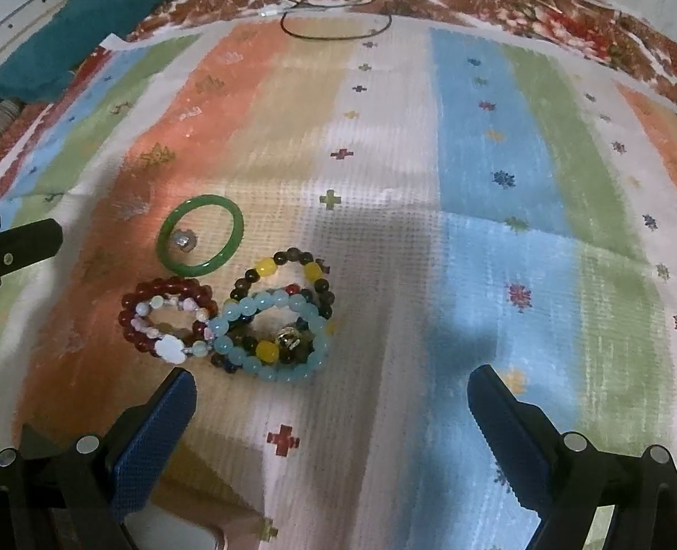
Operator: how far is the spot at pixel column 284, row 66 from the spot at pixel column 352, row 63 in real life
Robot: 3.3 inches
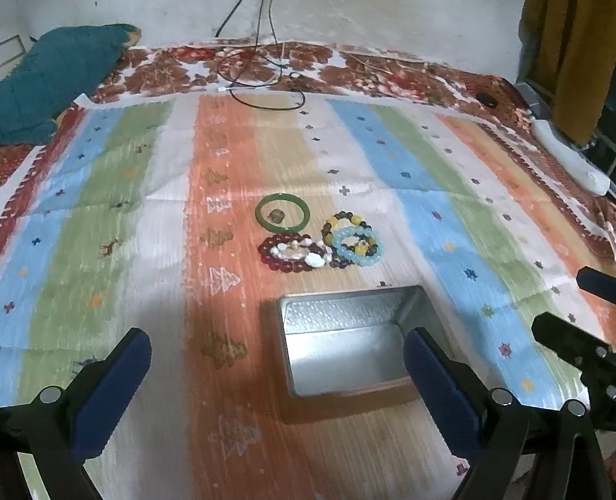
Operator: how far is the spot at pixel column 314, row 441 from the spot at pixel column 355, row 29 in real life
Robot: 46.1 inches
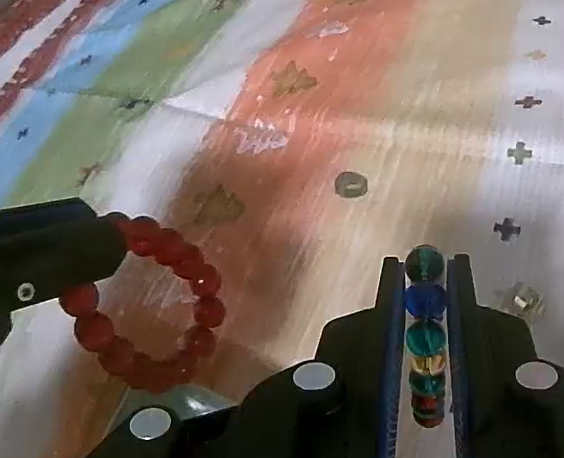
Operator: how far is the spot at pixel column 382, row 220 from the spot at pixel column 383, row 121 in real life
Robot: 3.4 inches
